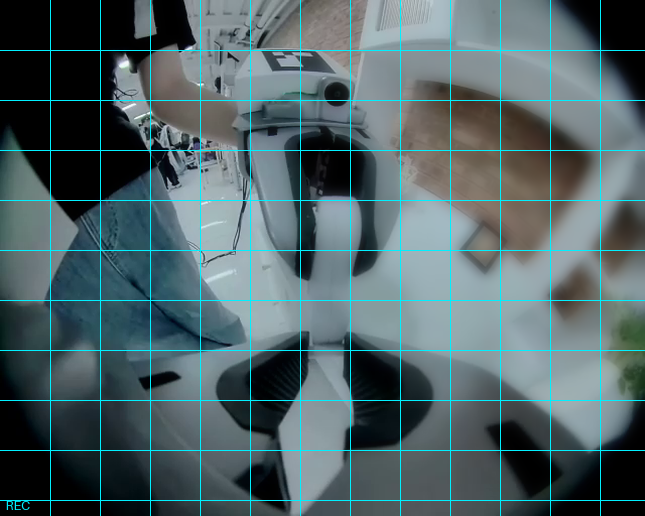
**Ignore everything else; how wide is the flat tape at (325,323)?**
23 millimetres.

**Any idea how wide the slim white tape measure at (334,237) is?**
23 millimetres.

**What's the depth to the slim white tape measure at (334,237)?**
74 millimetres.

